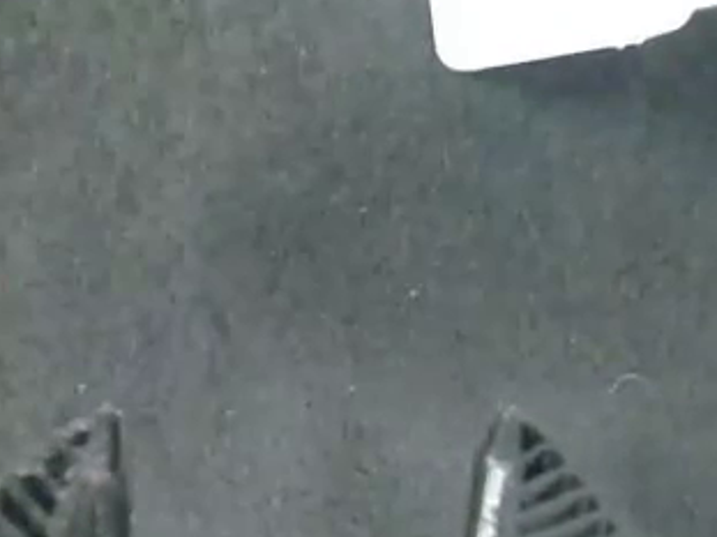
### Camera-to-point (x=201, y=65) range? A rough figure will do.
Point (x=201, y=65) has a depth from the camera of 15 cm.

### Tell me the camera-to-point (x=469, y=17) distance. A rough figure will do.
From the lens, point (x=469, y=17) is about 15 cm away.

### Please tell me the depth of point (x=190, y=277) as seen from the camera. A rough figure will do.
Point (x=190, y=277) lies at roughly 15 cm from the camera.

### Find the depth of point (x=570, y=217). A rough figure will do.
The z-distance from the camera to point (x=570, y=217) is 16 cm.

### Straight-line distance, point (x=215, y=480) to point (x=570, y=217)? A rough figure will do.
The distance of point (x=215, y=480) from point (x=570, y=217) is about 6 cm.

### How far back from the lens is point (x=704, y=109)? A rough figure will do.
Point (x=704, y=109) appears at a camera distance of 16 cm.

